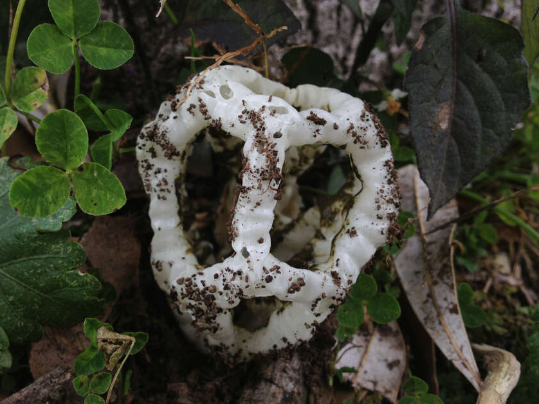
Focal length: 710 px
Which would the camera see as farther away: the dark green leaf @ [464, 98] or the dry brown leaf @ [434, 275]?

The dry brown leaf

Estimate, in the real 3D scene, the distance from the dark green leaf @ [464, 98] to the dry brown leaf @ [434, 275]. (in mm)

93mm

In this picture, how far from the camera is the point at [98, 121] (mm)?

288mm

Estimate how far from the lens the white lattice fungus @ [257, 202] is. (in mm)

258mm

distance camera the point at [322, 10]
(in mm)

371mm

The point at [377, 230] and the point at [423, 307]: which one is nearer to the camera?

The point at [377, 230]

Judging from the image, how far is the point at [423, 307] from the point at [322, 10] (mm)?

162mm

